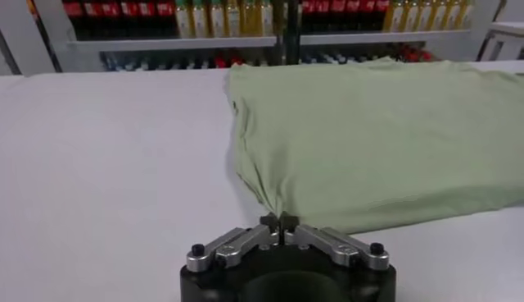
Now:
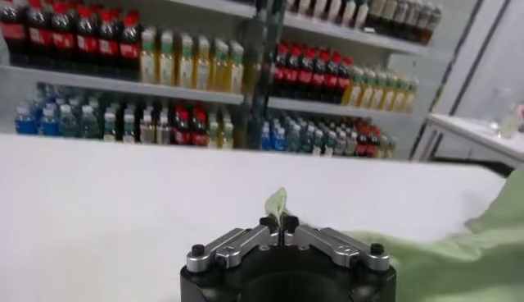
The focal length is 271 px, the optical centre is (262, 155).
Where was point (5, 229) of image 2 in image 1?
[84, 124]
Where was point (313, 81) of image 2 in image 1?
[347, 9]
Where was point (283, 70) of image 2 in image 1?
[314, 3]
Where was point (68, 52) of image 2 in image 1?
[116, 20]
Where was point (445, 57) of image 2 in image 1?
out of view
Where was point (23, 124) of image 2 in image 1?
hidden
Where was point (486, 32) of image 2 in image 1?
out of view
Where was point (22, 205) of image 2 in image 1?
[92, 112]
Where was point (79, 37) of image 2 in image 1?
[122, 4]
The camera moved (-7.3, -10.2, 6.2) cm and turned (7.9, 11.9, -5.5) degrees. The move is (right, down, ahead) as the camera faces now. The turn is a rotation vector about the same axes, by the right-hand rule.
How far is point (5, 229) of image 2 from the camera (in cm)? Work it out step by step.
In image 1: (84, 124)
Lens distortion: small
Without the rotation = (84, 124) rotated by (-7.9, -11.9, 5.5) degrees = (-5, 137)
Shift in y = 137 - 229 = -92 px
Pixels from centre = 137 - 155 = -18 px
Depth = (focal length * move down - pixels from centre * move ahead) / shift = (271 * (-10.2) - (-18) * 6.2) / (-92) = (-2764.2 - (-111.6)) / (-92) = -2652.6 / (-92) = 28.8 cm
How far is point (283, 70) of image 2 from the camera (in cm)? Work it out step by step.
In image 1: (314, 3)
Lens distortion: small
Without the rotation = (314, 3) rotated by (-7.9, -11.9, 5.5) degrees = (267, 54)
Shift in x = 267 - 283 = -16 px
Pixels from centre = 267 - 262 = 5 px
Depth = (focal length * move right - pixels from centre * move ahead) / shift = (271 * (-7.3) - 5 * 6.2) / (-16) = (-1978.3 - 31) / (-16) = -2009.3 / (-16) = 125.6 cm
